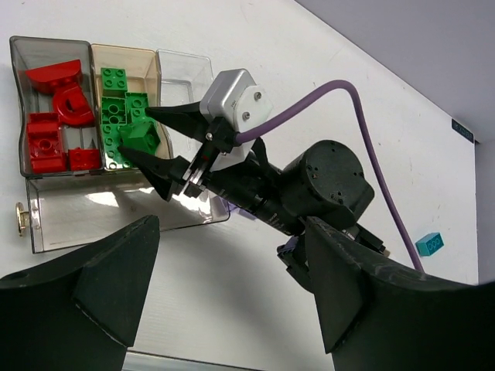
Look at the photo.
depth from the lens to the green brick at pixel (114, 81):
41.0 cm
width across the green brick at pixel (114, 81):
3.0 cm
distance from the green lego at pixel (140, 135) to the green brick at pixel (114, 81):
11.2 cm
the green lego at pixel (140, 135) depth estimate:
35.7 cm
